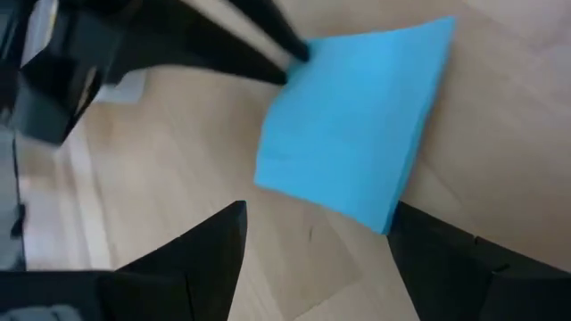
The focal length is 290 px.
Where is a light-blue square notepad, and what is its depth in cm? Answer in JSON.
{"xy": [348, 114], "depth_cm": 12.4}
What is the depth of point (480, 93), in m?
0.10
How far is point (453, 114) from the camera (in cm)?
10.2
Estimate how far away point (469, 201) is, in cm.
9.7
